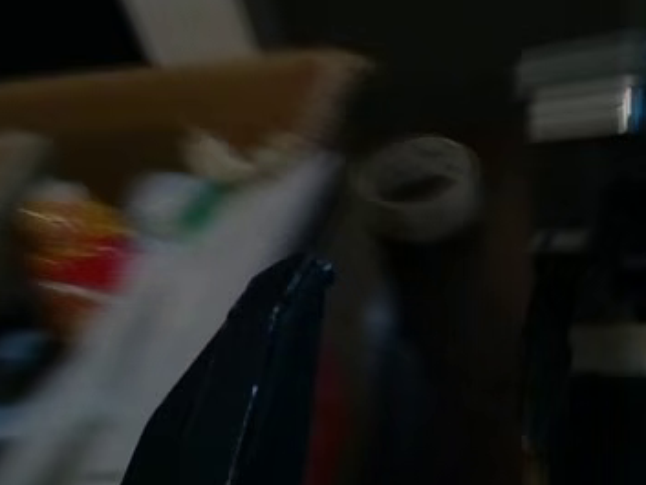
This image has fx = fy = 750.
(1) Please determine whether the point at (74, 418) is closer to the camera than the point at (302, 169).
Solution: Yes
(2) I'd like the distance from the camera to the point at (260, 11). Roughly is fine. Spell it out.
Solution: Nine hundred eight millimetres
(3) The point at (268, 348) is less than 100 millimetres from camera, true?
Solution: Yes
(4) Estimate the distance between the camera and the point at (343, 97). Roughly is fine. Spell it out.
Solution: Three hundred thirty-eight millimetres
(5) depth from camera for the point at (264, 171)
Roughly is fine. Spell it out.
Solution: Three hundred thirty-eight millimetres
